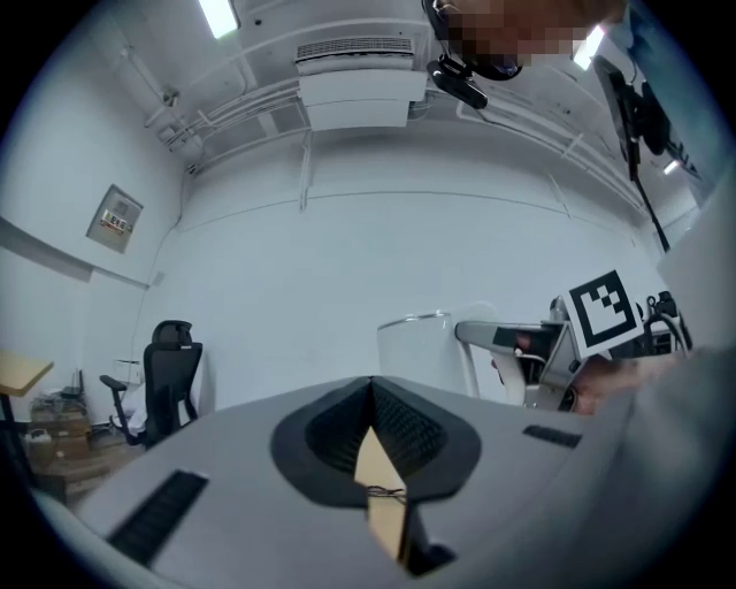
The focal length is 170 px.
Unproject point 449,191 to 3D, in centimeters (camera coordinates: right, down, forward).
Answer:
(56.9, -74.6, 107.6)

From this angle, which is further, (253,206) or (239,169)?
(239,169)

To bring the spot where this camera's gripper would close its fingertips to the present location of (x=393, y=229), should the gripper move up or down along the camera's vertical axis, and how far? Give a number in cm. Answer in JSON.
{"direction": "up", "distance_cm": 45.4}

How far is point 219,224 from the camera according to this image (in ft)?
3.660

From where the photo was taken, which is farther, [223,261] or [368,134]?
[368,134]

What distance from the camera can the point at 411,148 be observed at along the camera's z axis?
1216 mm

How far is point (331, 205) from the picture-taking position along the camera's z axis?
1081 millimetres

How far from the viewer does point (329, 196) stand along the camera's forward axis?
110.3 cm

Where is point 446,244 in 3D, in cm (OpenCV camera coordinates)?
(46.5, -30.7, 97.7)

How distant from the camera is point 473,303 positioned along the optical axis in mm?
890

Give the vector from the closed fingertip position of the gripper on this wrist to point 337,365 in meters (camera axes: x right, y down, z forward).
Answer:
(-0.175, 0.309, 0.740)

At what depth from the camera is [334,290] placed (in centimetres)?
94.2

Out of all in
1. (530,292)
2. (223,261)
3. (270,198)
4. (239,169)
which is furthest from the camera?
(239,169)

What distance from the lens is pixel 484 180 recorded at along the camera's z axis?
1.104m

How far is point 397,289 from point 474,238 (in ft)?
2.020

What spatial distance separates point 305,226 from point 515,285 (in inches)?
55.13

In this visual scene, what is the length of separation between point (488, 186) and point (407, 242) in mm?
901

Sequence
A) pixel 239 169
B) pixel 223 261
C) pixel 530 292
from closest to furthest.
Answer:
pixel 530 292, pixel 223 261, pixel 239 169

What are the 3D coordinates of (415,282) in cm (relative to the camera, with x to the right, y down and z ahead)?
(25.2, -7.0, 93.2)

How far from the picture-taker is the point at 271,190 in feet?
3.780

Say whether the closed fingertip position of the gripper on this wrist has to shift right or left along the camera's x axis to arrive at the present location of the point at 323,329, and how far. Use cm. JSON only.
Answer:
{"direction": "left", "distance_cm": 25.3}

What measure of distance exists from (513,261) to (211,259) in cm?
215.9

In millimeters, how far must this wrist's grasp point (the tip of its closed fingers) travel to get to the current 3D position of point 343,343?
803

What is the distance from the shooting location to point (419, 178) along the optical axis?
3.674 feet

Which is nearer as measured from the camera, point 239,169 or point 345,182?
point 345,182

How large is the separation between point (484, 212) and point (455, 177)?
36.6cm

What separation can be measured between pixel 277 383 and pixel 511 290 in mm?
1473
